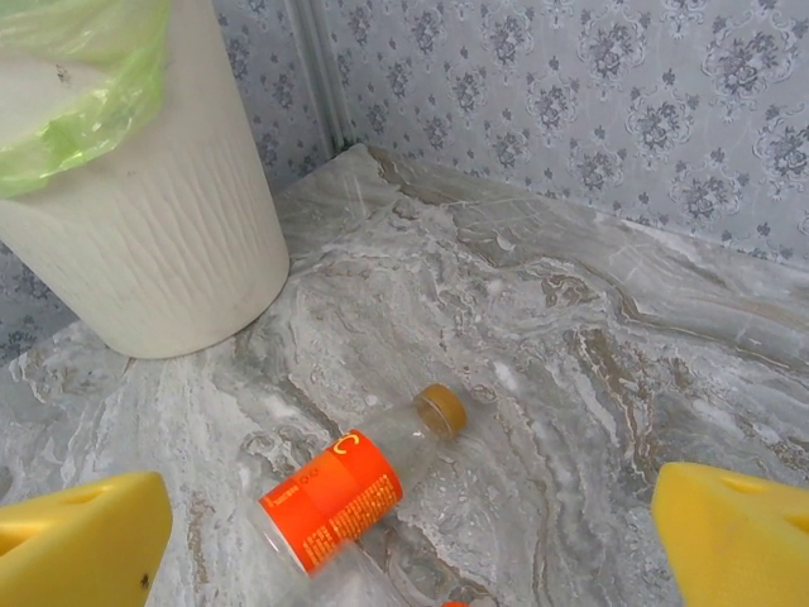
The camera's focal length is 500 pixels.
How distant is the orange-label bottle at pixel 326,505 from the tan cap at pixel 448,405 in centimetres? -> ~11 cm
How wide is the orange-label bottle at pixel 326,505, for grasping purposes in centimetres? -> ~7 cm
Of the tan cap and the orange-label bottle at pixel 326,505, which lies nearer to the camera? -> the orange-label bottle
